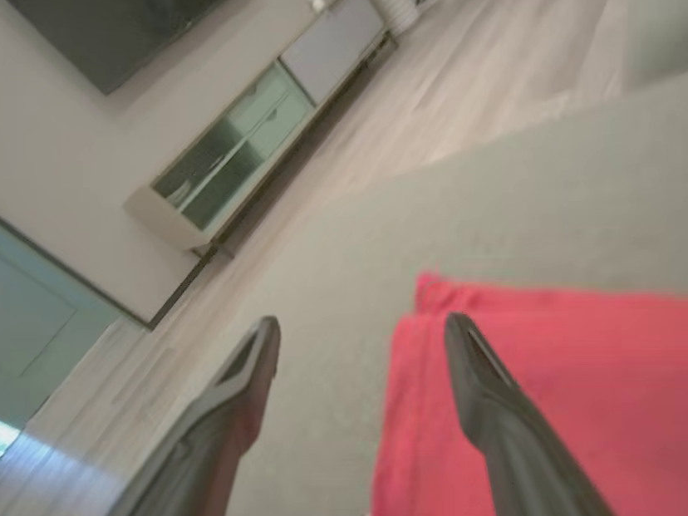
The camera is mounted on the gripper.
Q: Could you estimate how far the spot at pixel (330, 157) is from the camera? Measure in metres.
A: 2.16 m
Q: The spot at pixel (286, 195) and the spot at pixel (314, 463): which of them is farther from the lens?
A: the spot at pixel (286, 195)
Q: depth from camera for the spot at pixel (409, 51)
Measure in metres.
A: 2.64 m
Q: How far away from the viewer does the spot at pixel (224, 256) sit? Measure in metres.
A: 2.19 m
